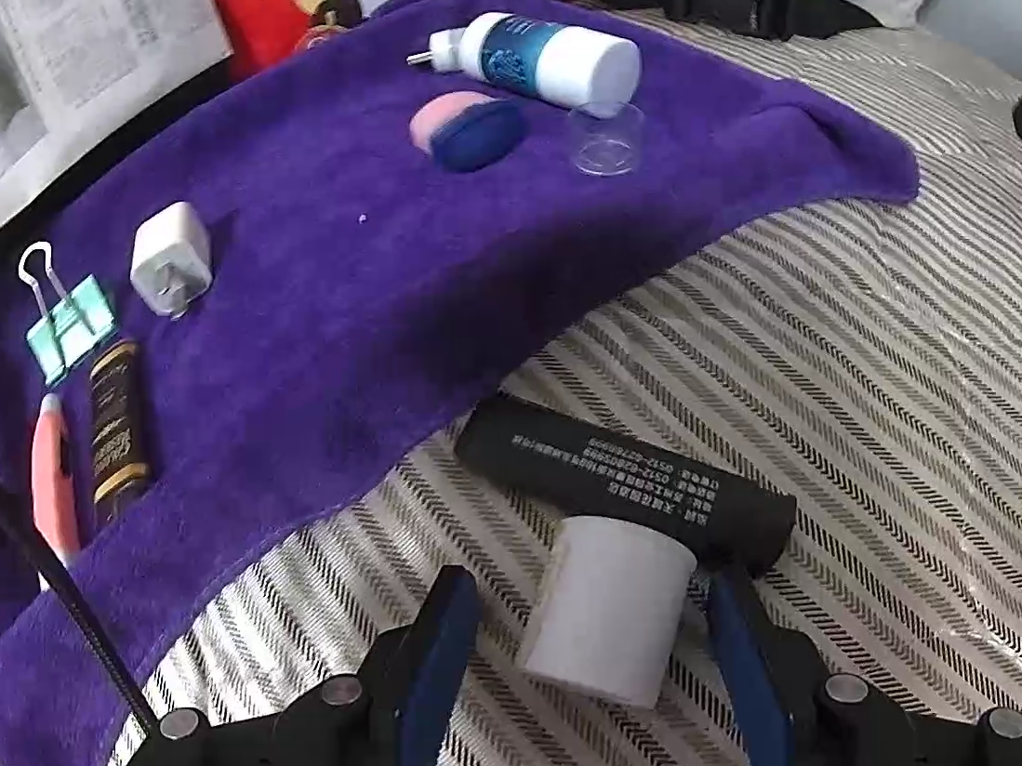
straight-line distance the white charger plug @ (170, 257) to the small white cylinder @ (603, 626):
19 cm
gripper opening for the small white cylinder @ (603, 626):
3 cm
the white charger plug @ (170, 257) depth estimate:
15 cm
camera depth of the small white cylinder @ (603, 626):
10 cm
